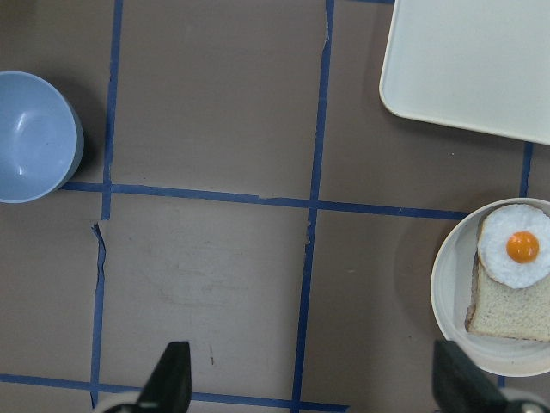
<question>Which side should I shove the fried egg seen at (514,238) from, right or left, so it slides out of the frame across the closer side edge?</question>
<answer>Left</answer>
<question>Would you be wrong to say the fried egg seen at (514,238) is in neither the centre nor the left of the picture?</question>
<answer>No</answer>
